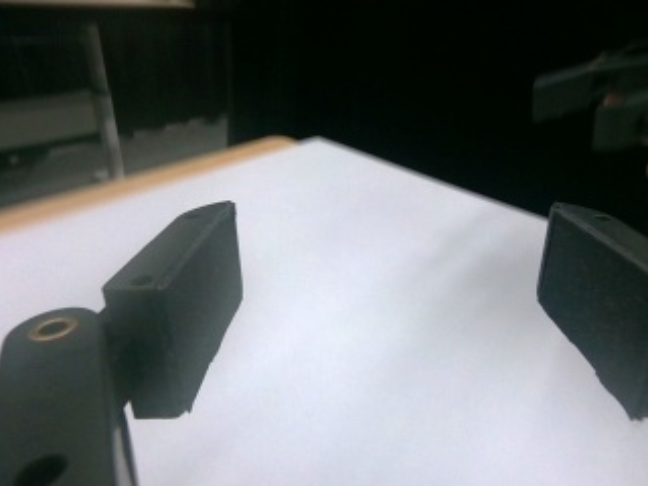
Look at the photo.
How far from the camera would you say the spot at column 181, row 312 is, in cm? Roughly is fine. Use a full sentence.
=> Measured from the camera, the spot at column 181, row 312 is 8 cm away.
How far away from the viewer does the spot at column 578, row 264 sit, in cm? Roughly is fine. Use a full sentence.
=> The spot at column 578, row 264 lies at roughly 9 cm from the camera.
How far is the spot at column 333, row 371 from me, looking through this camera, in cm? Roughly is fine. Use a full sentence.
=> In camera coordinates, the spot at column 333, row 371 has a depth of 27 cm.
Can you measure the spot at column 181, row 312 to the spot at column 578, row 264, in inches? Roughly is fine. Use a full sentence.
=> distance from the spot at column 181, row 312 to the spot at column 578, row 264 is roughly 3 in
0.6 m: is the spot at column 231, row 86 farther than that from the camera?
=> yes
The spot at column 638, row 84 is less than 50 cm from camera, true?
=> yes
